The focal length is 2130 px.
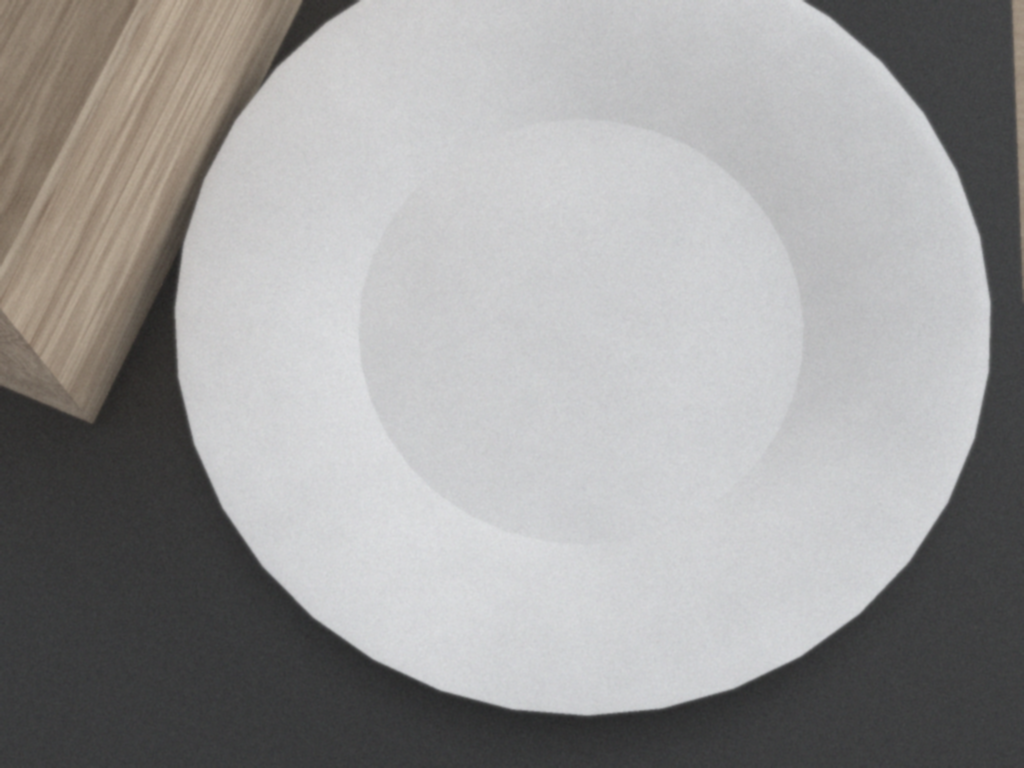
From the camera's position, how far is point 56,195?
365 mm

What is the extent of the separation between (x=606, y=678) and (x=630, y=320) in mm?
76

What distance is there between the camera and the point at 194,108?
16.46 inches

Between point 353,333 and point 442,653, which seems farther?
point 353,333

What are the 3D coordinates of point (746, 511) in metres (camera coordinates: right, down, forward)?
(0.046, 0.025, 0.420)

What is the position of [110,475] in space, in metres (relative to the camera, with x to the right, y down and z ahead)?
(-0.081, 0.019, 0.431)

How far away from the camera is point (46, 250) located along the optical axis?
37.1 centimetres

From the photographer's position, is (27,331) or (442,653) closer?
(27,331)

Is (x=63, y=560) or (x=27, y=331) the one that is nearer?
(x=27, y=331)

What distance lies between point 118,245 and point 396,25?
0.078 meters

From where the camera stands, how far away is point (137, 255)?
1.377 ft

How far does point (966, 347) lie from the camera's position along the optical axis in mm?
419

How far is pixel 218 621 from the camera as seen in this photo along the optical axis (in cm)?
42.3

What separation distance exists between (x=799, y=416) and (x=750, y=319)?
0.023 metres

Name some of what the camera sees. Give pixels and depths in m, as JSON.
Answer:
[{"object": "plate", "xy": [583, 339], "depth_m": 0.433}]

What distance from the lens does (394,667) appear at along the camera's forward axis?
0.403m

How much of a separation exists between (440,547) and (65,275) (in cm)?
9.0

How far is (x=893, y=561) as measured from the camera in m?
0.407
